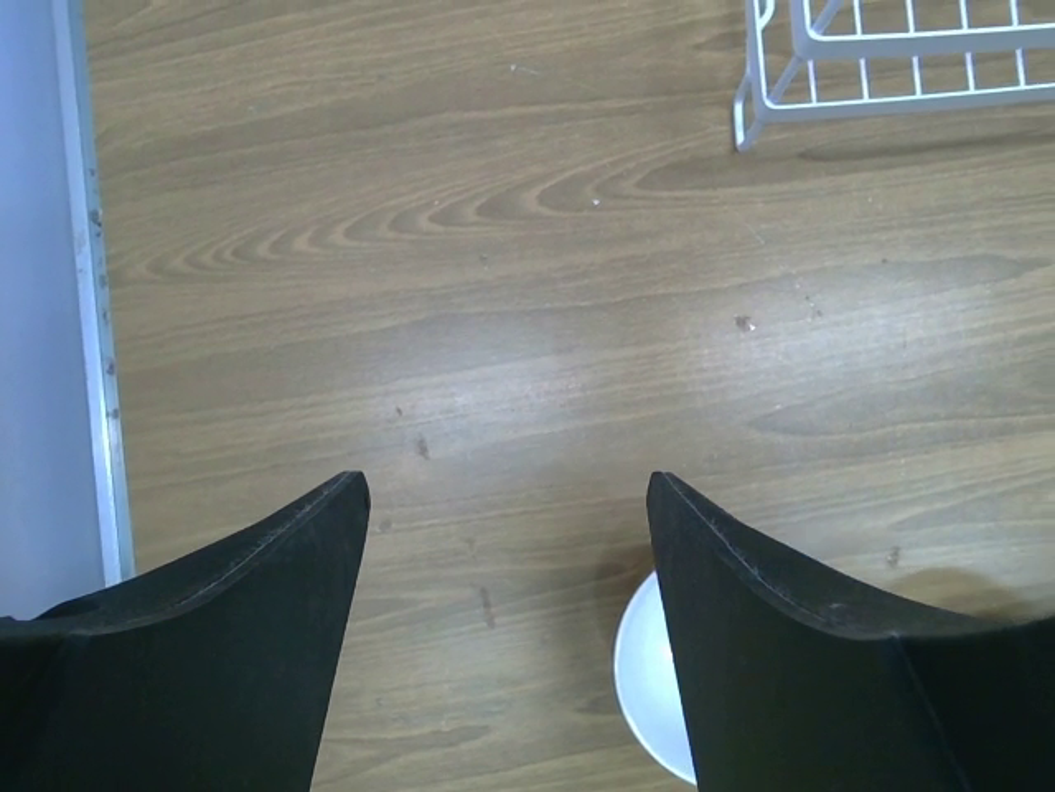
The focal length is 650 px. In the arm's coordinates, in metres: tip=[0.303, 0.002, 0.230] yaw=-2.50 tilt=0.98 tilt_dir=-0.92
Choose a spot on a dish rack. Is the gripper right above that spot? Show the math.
Dish rack: pixel (874, 40)
Spot straight below the gripper: (526, 478)
Offset right in the image ≈ 0.145 m
Offset up in the image ≈ 0.175 m
Image right, in the arm's axes = (cos(yaw), sin(yaw)) = (cos(-2.50), sin(-2.50)) = (-0.801, -0.598)
Image up, in the arm's axes = (-sin(yaw), cos(yaw)) = (0.598, -0.801)
Move = offset right * image right + offset up * image up = 0.145 * (-0.801, -0.598) + 0.175 * (0.598, -0.801) = (-0.011, -0.227) m
New position = tip + move = (0.303, 0.002) + (-0.011, -0.227) = (0.292, -0.225) m
Distance to move = sqrt((-0.011)^2 + (-0.227)^2) = 0.227 m
Lined up (within 0.02 m)? 0.227 >= 0.02, so no
